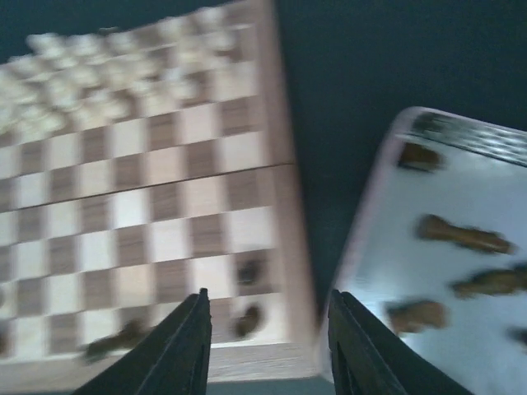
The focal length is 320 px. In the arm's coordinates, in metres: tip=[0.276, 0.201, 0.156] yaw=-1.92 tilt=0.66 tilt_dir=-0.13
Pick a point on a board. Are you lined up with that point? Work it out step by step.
Board: pixel (140, 210)
Where the gripper would land if lowered vertically: (299, 282)
Offset right in the picture ≈ -0.119 m
Offset up in the picture ≈ 0.053 m
Picture right, in the arm's axes = (cos(yaw), sin(yaw)) = (cos(-1.92), sin(-1.92)) = (-0.342, -0.940)
Picture up, in the arm's axes = (-sin(yaw), cos(yaw)) = (0.940, -0.342)
Move = offset right × picture right + offset up × picture up = -0.119 × (-0.342, -0.940) + 0.053 × (0.940, -0.342) = (0.091, 0.094) m
Target = tip + move = (0.276, 0.201) + (0.091, 0.094) = (0.367, 0.295) m
Length of the move = √(0.091² + 0.094²) = 0.131 m
Lined up (within 0.02 m)? 0.131 ≥ 0.02, so no
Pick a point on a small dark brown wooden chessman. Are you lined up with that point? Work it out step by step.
Small dark brown wooden chessman: pixel (416, 156)
Where the gripper would land if lowered vertically: (299, 282)
Offset right in the picture ≈ 0.082 m
Offset up in the picture ≈ 0.084 m
Picture right, in the arm's axes = (cos(yaw), sin(yaw)) = (cos(-1.92), sin(-1.92)) = (-0.342, -0.940)
Picture up, in the arm's axes = (-sin(yaw), cos(yaw)) = (0.940, -0.342)
Move = offset right × picture right + offset up × picture up = 0.082 × (-0.342, -0.940) + 0.084 × (0.940, -0.342) = (0.051, -0.106) m
Target = tip + move = (0.276, 0.201) + (0.051, -0.106) = (0.327, 0.095) m
Length of the move = √(0.051² + (-0.106)²) = 0.118 m
Lined up (within 0.02 m)? 0.118 ≥ 0.02, so no
